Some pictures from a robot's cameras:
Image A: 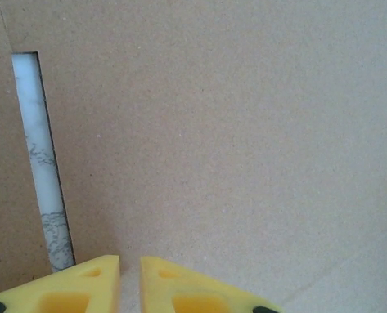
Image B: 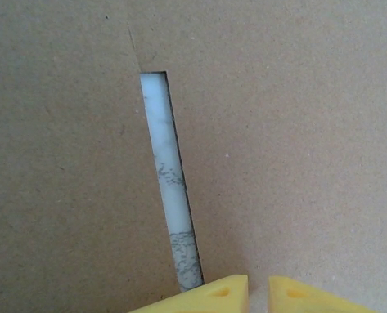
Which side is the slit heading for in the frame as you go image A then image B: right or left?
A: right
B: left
A

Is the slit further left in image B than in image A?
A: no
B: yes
A

